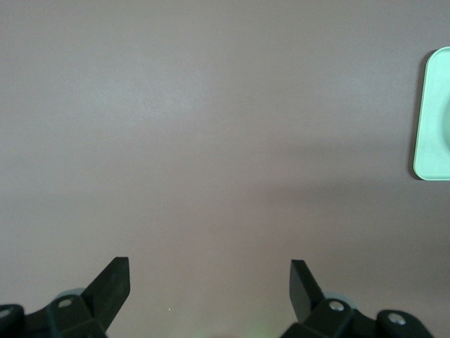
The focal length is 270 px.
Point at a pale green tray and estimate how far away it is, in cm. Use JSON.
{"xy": [432, 158], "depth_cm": 57.5}
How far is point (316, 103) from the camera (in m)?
0.563
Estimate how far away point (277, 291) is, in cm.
64.1
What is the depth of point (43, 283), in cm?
65.5
